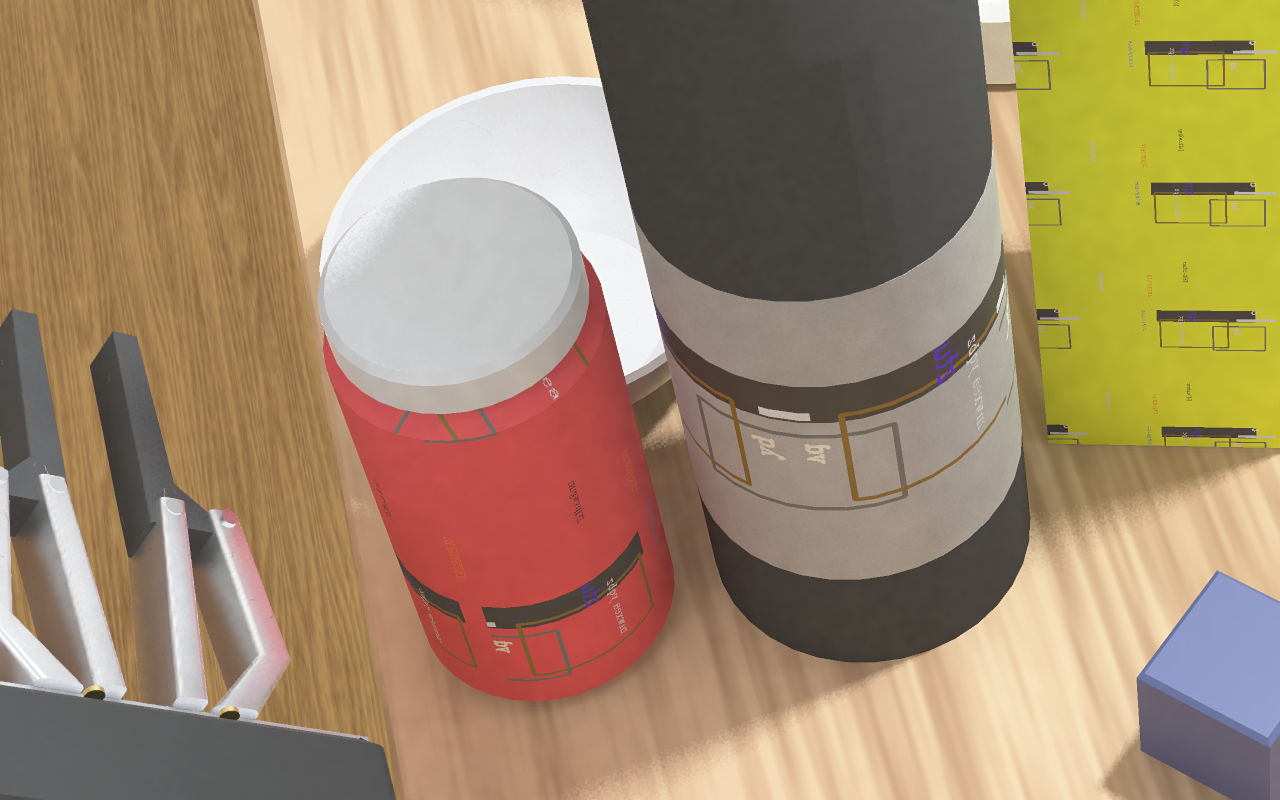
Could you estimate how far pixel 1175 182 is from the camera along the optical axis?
2.656ft

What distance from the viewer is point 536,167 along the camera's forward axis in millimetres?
975

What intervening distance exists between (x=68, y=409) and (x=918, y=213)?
141.7cm

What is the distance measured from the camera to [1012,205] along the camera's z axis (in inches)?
37.80

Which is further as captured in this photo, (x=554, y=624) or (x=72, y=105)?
(x=72, y=105)

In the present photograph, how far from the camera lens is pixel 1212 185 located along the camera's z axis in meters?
0.81

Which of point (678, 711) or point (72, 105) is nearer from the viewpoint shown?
point (678, 711)

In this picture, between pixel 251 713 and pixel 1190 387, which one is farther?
pixel 1190 387

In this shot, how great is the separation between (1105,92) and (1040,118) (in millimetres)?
19

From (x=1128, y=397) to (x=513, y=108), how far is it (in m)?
0.21

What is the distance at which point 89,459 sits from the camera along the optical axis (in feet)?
6.76

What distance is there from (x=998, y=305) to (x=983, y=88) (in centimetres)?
7.2

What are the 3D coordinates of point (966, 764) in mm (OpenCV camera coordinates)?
(85, 95, 847)

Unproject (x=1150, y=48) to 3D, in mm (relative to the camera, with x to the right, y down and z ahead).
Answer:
(122, -84, 772)

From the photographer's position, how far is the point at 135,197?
2192mm

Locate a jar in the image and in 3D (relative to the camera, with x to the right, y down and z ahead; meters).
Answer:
[498,436], at (-0.034, 0.009, 0.780)

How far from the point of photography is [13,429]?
78.2 centimetres

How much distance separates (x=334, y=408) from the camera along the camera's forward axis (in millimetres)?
953
